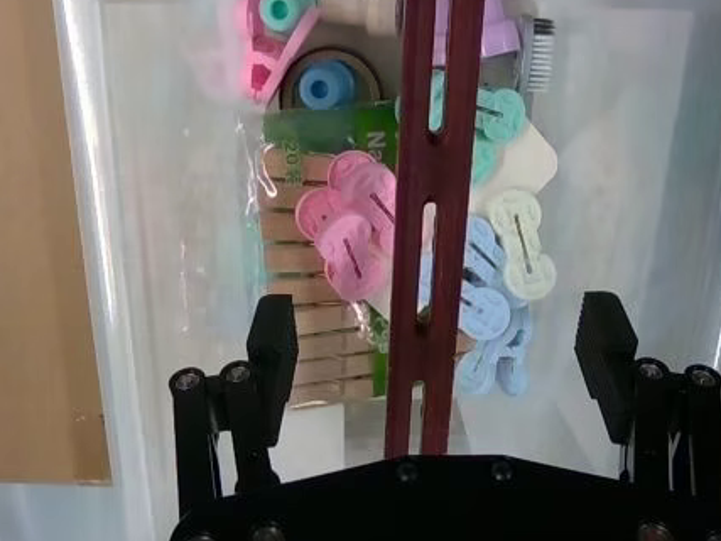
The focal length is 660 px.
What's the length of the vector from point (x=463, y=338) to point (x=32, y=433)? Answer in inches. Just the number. 11.5
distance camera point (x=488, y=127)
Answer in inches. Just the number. 11.6
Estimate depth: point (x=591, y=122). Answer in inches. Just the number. 12.6
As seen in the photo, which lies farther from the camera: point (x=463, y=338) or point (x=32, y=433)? point (x=32, y=433)
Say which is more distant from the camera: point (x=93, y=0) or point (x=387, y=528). point (x=93, y=0)
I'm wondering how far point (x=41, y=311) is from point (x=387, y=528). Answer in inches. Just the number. 14.0
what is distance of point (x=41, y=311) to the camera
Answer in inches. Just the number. 16.1
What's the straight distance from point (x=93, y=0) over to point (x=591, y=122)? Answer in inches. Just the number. 9.3
